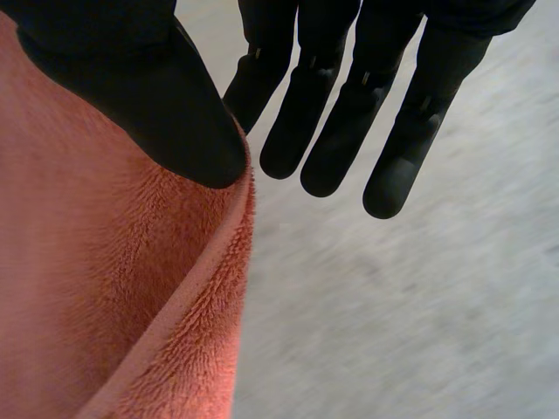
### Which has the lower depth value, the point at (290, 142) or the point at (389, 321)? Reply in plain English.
The point at (290, 142), by the look of it.

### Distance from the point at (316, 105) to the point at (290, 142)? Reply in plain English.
0.7 inches

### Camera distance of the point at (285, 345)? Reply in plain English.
About 21.3 inches from the camera.

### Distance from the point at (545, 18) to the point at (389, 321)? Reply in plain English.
28.8 inches or so.

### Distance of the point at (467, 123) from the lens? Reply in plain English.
It's 26.0 inches away.

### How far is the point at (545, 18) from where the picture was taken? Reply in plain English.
Roughly 28.8 inches from the viewpoint.

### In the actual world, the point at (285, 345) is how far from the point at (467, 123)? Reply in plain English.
Around 21.0 inches, point to point.

